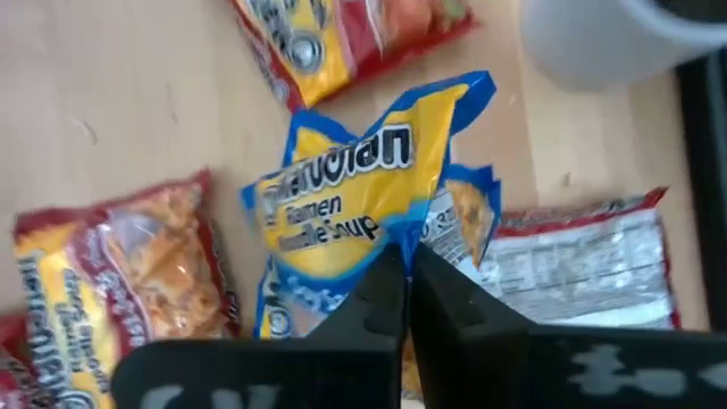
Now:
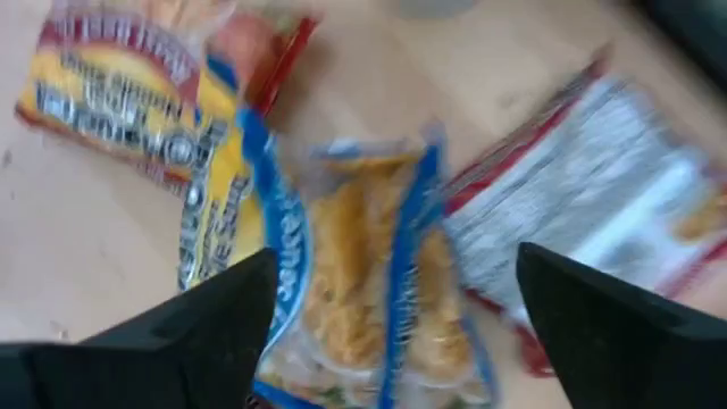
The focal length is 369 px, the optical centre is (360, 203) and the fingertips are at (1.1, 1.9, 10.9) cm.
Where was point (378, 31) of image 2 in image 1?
[512, 68]
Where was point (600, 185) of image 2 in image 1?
[600, 285]
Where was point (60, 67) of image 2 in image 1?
out of view
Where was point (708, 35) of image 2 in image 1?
out of view
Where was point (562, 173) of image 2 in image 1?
[580, 259]
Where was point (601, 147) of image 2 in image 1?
[619, 258]
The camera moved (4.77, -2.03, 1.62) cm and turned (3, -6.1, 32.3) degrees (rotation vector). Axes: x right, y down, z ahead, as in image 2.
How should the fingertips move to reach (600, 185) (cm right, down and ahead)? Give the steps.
Match in image 1: (600, 285)
Lens distortion: small
With the camera's turn undone = (600, 285) rotated by (-3, 6.1, -32.3) degrees = (673, 147)
Shift in x = 673 - 600 = 73 px
Pixels from centre = 673 - 360 = 313 px
Depth = (focal length * move right - pixels from centre * move ahead) / shift = (369 * 4.77 - 313 * 1.62) / 73 = (1760.13 - 507.06) / 73 = 1253.07 / 73 = 17.2 cm
Right of the camera = (x - centre x) * depth / focal length = (600 - 360) * 17.2 / 369 = 11.2 cm
Down from the camera = (y - centre y) * depth / focal length = (185 - 203) * 17.2 / 369 = -0.8 cm
Offset = (right, down, depth) - fingertips = (11.2, -0.8, 17.2) - (1.1, 1.9, 10.9) = (10.1, -2.7, 6.3) cm
Between the fingers? no
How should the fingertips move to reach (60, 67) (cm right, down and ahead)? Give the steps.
Match in image 1: out of view, so can't triangulate
Depth by eye: about 19.0 cm
Right of the camera: about -15.7 cm
Down from the camera: about -7.1 cm
Offset = (right, down, depth) - fingertips = (-15.7, -7.1, 19.0) - (1.1, 1.9, 10.9) = (-16.8, -9.0, 8.1) cm
Between the fingers? no
